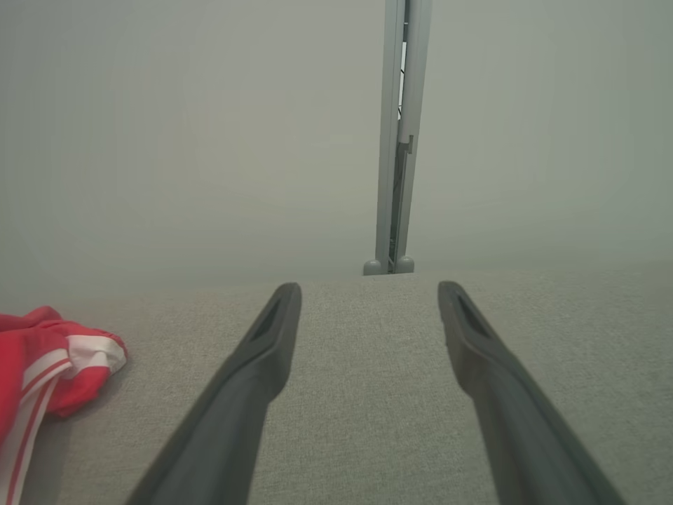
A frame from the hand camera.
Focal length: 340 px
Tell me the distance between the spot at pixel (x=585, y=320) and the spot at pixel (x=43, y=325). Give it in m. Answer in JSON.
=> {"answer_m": 0.53}
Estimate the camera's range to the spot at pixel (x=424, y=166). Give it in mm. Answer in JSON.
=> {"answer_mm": 670}
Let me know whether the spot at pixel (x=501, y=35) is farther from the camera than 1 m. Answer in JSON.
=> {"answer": false}
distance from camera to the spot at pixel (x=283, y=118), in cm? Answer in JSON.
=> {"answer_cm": 61}
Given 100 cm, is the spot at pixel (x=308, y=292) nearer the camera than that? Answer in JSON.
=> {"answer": true}
